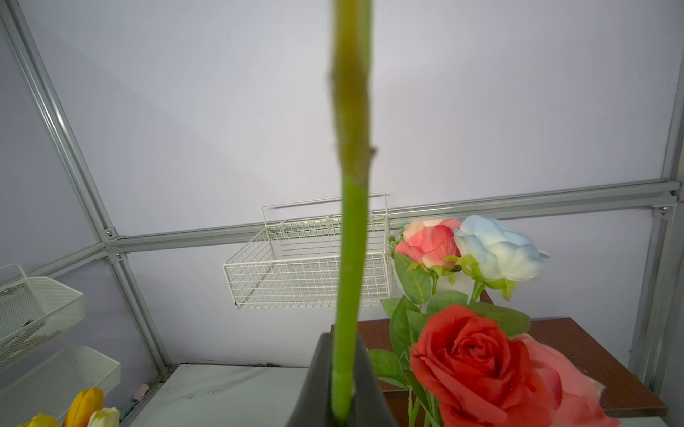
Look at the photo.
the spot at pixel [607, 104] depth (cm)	36.2
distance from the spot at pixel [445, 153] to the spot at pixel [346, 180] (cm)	42.7
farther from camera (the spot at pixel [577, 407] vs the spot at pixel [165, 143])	spot at pixel [165, 143]
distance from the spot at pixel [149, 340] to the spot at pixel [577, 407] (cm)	96.9
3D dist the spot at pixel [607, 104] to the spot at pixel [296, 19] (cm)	51.2
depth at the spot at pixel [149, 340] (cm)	73.4
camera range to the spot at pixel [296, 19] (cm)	41.8
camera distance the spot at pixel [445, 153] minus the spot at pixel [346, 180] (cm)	37.2
